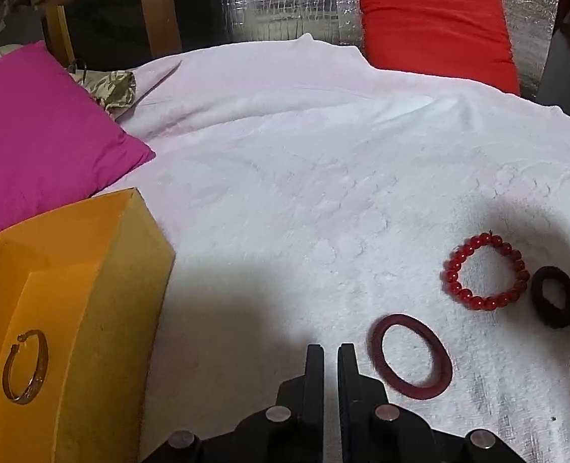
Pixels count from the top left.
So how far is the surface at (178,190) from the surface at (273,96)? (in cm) ~22.5 cm
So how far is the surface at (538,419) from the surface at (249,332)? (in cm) ~17.5 cm
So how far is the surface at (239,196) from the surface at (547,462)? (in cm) ~29.4 cm
